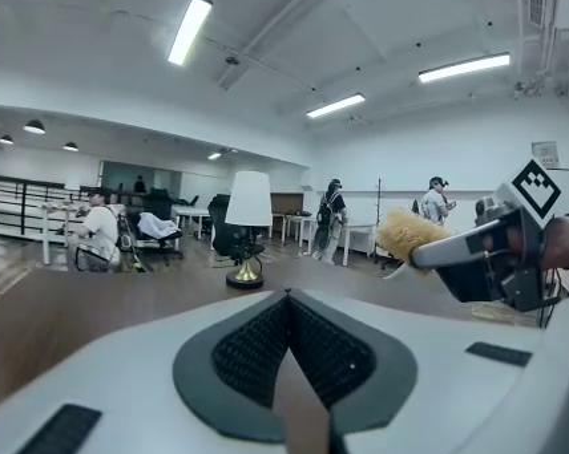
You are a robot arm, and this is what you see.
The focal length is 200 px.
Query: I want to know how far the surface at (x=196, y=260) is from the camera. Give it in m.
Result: 3.149 m
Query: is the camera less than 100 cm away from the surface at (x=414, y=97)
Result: Nope
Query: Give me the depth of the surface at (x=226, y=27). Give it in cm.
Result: 202.8 cm
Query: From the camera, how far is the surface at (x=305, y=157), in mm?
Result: 5193 mm
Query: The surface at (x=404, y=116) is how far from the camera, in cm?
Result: 338.1 cm
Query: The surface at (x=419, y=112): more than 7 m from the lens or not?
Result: Nope
